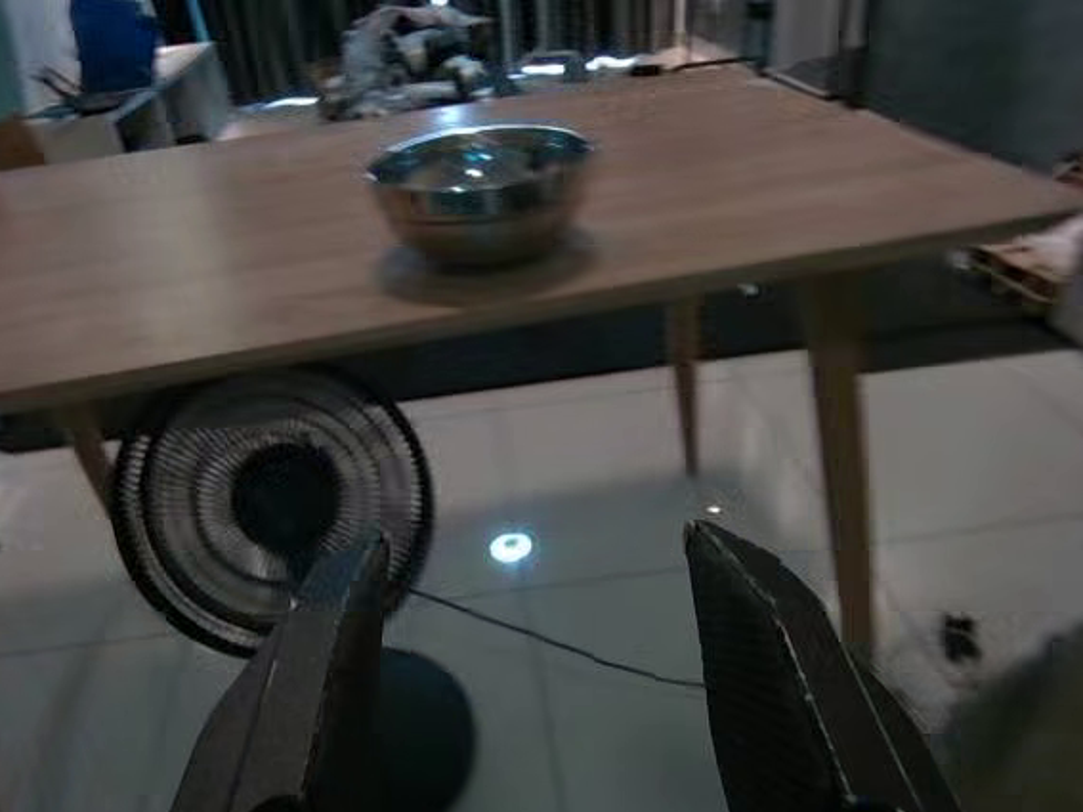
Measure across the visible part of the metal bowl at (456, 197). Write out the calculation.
True size: about 15.9 cm
Opposite edges: (381, 203), (583, 188)
Size in the image = sqrt((583 - 381)^2 + (203 - 188)^2) = 203 px
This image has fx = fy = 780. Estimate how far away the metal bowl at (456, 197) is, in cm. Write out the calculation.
Depth = focal length * true size / size in the image = 780 * 15.9 / 203 = 61.1 cm
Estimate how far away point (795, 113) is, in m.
0.872
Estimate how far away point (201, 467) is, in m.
0.850
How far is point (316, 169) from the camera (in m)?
0.885
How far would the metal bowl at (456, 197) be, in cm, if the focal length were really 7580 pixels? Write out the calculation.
Depth = focal length * true size / size in the image = 7580 * 15.9 / 203 = 593.7 cm
